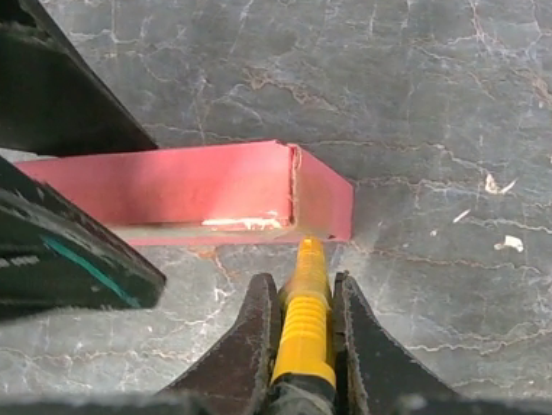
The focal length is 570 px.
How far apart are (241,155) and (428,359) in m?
0.12

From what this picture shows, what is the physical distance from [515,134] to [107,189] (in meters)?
0.16

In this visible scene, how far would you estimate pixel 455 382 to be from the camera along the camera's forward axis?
8.71 inches

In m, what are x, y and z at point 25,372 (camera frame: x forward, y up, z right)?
(0.290, -0.083, -0.125)

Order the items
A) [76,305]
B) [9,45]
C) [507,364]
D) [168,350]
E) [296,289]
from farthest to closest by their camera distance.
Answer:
[168,350] > [507,364] > [9,45] > [76,305] > [296,289]

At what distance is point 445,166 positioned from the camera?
235 millimetres

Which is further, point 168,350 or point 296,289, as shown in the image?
point 168,350

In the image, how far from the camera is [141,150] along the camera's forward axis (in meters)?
0.22

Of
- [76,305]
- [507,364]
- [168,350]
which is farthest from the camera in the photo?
[168,350]

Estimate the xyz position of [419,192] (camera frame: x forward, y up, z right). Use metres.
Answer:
(0.237, 0.006, 0.061)

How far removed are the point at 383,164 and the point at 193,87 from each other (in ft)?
0.33

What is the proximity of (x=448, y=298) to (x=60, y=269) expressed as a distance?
5.89 inches

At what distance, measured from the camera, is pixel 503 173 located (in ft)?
0.74

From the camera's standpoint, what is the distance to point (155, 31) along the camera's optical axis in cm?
29.2

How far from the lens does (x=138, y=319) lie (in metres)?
0.27

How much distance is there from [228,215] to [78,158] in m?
0.06

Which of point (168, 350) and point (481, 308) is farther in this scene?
point (168, 350)

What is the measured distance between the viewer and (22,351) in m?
0.29

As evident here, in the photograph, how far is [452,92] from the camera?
9.36 inches

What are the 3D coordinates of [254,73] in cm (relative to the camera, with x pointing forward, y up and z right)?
(27.0, 6.3, -1.0)

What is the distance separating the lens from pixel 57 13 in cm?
31.5

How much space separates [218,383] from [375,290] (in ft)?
0.54

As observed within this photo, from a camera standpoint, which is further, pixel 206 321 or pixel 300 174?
pixel 206 321
